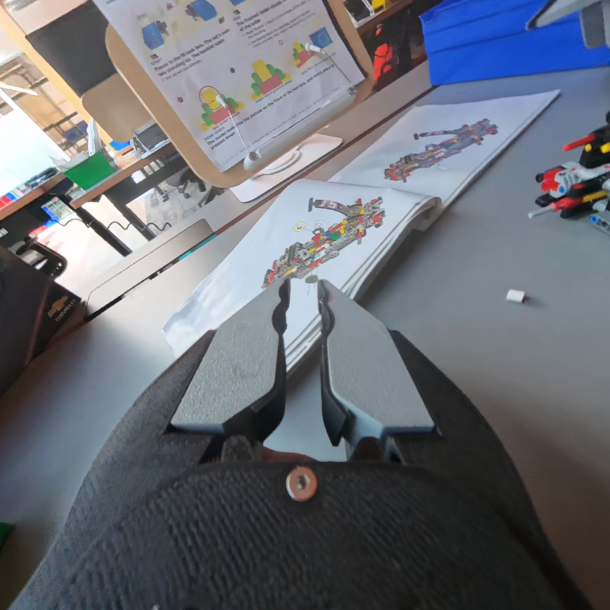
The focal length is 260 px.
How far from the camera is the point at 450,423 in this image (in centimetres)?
6.4

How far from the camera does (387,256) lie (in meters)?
0.223

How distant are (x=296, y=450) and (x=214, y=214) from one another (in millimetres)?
460

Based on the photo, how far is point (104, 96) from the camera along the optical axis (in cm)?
113.5

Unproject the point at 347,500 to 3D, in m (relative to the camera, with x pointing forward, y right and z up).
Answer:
(0.047, 0.008, -0.036)

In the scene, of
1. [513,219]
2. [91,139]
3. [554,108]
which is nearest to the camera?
[513,219]

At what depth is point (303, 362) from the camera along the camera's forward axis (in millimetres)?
205

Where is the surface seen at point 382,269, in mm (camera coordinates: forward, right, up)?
(236, 71, 33)

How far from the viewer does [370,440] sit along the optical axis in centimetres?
6.0

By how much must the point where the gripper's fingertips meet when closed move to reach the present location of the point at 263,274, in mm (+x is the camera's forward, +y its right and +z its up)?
(129, -45, 18)

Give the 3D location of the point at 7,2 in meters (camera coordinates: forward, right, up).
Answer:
(3.709, -4.317, 4.381)

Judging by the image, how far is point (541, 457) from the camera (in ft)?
0.395

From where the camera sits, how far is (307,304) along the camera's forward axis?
21.9cm

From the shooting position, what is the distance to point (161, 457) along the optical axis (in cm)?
5.8

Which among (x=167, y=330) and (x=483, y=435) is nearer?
(x=483, y=435)

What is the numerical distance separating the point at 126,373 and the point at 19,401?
0.611 ft

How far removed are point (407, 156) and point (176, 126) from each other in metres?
0.315

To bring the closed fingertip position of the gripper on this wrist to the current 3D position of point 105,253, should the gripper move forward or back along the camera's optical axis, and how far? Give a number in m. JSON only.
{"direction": "forward", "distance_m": 2.653}

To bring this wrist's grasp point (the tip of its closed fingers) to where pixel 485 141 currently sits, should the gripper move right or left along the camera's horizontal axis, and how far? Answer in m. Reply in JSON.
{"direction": "right", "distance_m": 0.210}

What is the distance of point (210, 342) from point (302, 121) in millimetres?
402

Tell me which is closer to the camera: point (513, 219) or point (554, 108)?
point (513, 219)

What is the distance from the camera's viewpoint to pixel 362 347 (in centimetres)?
8.7

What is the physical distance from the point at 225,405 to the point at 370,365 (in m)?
0.044

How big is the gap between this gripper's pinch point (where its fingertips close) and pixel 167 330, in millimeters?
224

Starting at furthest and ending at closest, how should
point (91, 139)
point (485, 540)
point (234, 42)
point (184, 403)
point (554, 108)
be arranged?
1. point (91, 139)
2. point (234, 42)
3. point (554, 108)
4. point (184, 403)
5. point (485, 540)

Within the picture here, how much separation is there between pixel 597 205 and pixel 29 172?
6437mm

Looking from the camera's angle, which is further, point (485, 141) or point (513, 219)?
point (485, 141)
